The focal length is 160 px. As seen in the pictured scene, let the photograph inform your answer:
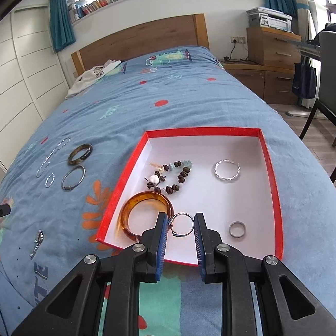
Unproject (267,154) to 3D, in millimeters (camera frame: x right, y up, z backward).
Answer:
(133, 20, -184)

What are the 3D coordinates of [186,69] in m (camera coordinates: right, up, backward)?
(0.099, 0.596, -0.822)

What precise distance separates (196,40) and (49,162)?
5.544ft

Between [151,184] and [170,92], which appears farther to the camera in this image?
[170,92]

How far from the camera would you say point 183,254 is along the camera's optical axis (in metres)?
0.165

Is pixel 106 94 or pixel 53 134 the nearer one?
pixel 53 134

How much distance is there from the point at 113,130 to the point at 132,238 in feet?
1.025

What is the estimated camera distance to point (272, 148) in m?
0.240

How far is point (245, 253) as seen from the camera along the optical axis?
14.4 cm

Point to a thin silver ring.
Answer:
[181, 224]

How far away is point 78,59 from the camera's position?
1.376 metres

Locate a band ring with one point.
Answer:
[237, 229]

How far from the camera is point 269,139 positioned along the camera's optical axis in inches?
10.12

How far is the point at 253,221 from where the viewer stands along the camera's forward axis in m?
0.165

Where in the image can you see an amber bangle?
[146, 214]

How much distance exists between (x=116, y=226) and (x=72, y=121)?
0.587 metres

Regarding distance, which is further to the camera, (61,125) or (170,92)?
(61,125)

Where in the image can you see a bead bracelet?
(169,177)

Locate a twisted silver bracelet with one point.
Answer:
(226, 169)

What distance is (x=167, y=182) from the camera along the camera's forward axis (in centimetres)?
24.2

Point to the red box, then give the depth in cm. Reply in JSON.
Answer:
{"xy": [203, 130], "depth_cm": 25.7}

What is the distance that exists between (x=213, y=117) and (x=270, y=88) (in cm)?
145.9

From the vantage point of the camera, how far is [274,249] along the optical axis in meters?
0.119
